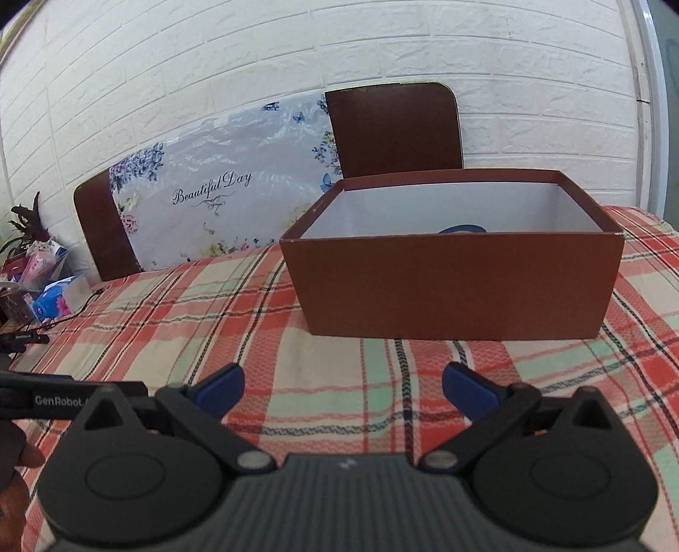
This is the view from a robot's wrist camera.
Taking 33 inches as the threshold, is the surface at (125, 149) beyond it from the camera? No
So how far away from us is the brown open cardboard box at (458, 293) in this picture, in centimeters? 22.7 centimeters
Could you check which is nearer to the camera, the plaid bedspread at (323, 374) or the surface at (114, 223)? The plaid bedspread at (323, 374)
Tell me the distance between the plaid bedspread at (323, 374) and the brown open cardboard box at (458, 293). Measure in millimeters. 124 millimeters
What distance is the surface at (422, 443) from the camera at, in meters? 0.174 meters
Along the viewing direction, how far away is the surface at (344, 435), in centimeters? 19.3 centimeters
